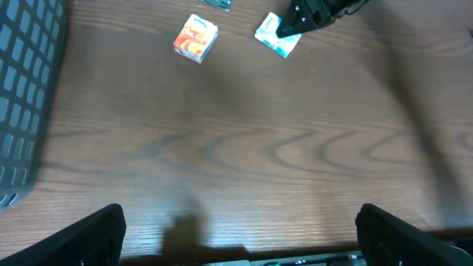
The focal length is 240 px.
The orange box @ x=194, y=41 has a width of 0.06m.
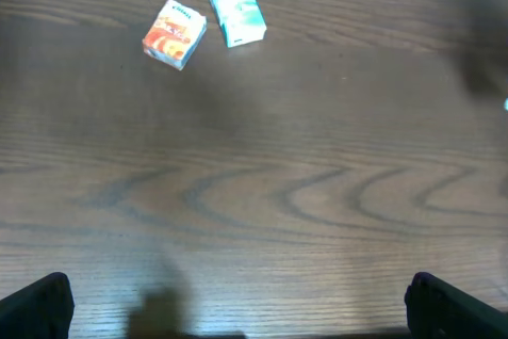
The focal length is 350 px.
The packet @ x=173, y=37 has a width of 0.06m.
